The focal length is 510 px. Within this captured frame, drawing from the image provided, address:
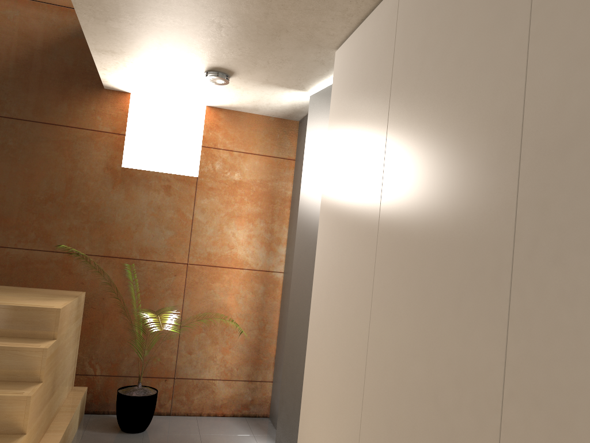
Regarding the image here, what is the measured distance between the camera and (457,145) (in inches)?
59.4

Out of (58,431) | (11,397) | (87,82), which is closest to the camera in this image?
(11,397)

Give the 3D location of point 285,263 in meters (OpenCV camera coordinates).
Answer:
(-0.08, 0.35, 4.32)

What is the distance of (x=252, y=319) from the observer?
4.27 m

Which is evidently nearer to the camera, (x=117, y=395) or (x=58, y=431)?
(x=58, y=431)

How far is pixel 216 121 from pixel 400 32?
2.49 meters

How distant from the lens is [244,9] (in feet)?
8.11

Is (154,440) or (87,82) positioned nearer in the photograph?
(154,440)

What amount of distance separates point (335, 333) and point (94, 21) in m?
2.10

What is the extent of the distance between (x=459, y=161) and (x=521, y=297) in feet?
1.55

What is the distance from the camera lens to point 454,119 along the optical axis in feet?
5.06

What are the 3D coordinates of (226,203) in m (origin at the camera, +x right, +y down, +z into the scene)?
(-0.57, -0.15, 4.25)

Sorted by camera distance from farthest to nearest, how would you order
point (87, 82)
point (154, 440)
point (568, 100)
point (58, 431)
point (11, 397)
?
point (87, 82)
point (154, 440)
point (58, 431)
point (11, 397)
point (568, 100)

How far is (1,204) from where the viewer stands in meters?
3.83

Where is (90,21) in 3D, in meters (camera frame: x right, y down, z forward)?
(-1.12, -1.09, 2.79)

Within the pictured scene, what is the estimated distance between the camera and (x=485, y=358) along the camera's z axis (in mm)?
1270

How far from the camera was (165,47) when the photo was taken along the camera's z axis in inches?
120

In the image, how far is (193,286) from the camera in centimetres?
416

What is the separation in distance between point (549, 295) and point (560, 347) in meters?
0.11

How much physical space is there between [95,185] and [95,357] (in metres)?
1.33

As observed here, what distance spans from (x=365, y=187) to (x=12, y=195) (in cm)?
294

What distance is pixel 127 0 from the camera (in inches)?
98.4

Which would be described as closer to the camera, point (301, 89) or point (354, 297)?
point (354, 297)
